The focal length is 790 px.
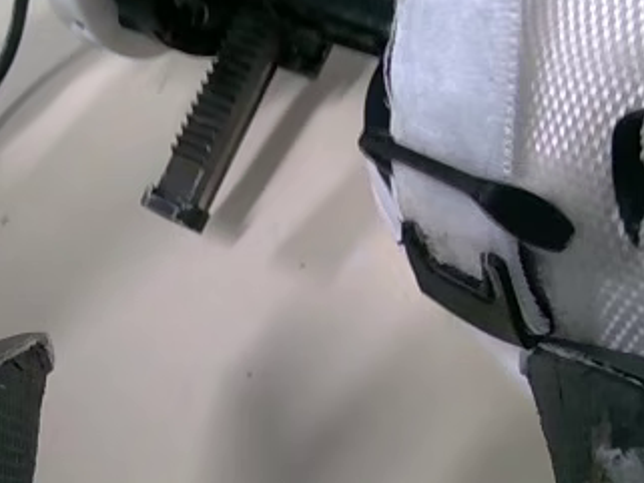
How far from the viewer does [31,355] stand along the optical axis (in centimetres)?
9.3

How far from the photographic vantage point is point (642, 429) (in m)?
0.074

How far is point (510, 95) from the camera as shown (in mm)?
93

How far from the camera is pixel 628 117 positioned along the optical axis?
0.085 metres

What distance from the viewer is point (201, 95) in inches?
6.45

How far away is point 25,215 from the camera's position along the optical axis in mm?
228

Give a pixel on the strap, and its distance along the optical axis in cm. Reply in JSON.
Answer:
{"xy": [452, 19], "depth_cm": 9.6}

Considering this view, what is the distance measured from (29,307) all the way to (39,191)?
1.66 inches

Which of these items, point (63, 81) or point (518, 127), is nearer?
point (518, 127)

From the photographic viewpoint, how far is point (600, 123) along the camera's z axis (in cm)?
8.7

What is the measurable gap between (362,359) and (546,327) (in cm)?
5.0

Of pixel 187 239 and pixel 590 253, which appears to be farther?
pixel 187 239

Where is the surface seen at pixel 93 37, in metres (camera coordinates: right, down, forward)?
(-0.048, -0.042, 0.162)

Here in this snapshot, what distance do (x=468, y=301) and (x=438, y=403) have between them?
0.026 metres

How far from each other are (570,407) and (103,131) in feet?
0.582

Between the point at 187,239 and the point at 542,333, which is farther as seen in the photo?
the point at 187,239

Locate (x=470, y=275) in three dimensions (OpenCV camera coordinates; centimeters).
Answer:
(2.1, 0.5, 11.5)

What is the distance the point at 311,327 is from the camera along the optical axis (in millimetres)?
160
